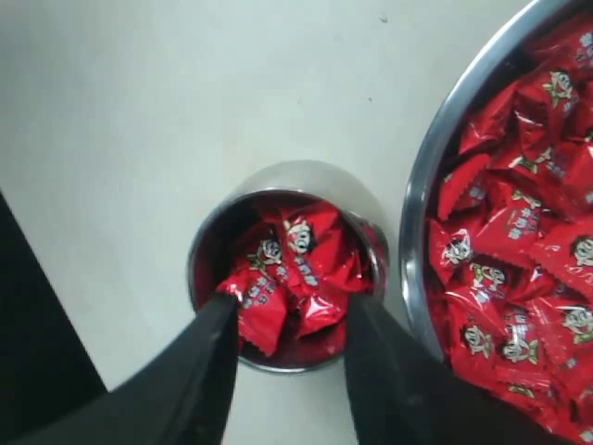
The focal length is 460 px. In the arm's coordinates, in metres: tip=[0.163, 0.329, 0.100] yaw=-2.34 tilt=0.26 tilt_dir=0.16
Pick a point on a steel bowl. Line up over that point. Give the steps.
Steel bowl: pixel (495, 65)
Where the gripper would land: (313, 276)
Offset right in the image ≈ 0.058 m
Offset up in the image ≈ 0.073 m
Image right, in the arm's axes = (cos(yaw), sin(yaw)) = (cos(-2.34), sin(-2.34)) = (-0.696, -0.718)
Image up, in the arm's axes = (-sin(yaw), cos(yaw)) = (0.718, -0.696)
Move = offset right × image right + offset up × image up = 0.058 × (-0.696, -0.718) + 0.073 × (0.718, -0.696) = (0.012, -0.092) m
Target = tip + move = (0.163, 0.329) + (0.012, -0.092) = (0.175, 0.237) m
Distance to move = √(0.012² + (-0.092)²) = 0.093 m
Lined up to begin with (within 0.02 m)? 0.093 ≥ 0.02, so no
